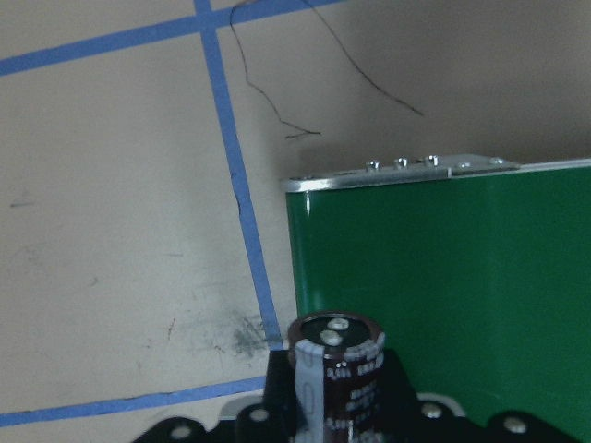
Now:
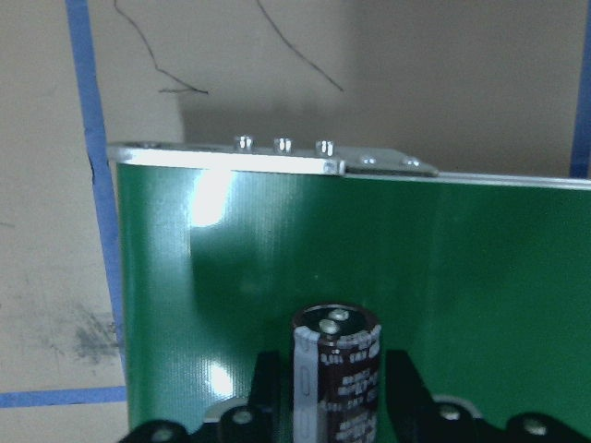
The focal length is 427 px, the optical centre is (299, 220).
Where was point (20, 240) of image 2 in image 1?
[188, 265]
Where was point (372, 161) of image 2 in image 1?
[467, 164]
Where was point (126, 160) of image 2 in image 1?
[298, 189]
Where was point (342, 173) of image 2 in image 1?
[449, 176]
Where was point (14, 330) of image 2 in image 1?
[186, 337]
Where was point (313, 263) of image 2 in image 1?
[435, 245]
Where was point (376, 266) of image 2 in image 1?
[482, 241]
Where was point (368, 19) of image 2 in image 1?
[437, 59]
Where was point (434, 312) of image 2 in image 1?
[531, 271]
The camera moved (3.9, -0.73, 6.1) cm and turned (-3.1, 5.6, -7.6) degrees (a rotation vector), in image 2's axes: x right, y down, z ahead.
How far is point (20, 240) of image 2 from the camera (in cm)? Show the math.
In image 1: (188, 265)
Lens distortion: small
Without the rotation = (188, 265) rotated by (3.1, -5.6, 7.6) degrees = (139, 225)
Shift in x = 139 − 20 = 119 px
Pixels from centre = 139 − 299 = -160 px
Depth = (focal length × move right − pixels from centre × move ahead) ÷ shift = (427 × 3.9 − (-160) × 6.1) ÷ 119 = (1665.3 − (-976)) ÷ 119 = 2641.3 ÷ 119 = 22.2 cm
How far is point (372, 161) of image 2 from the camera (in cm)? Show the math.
In image 1: (467, 164)
Lens distortion: small
Without the rotation = (467, 164) rotated by (3.1, -5.6, 7.6) degrees = (429, 162)
Shift in x = 429 − 372 = 57 px
Pixels from centre = 429 − 299 = 130 px
Depth = (focal length × move right − pixels from centre × move ahead) ÷ shift = (427 × 3.9 − 130 × 6.1) ÷ 57 = (1665.3 − 793) ÷ 57 = 872.3 ÷ 57 = 15.3 cm
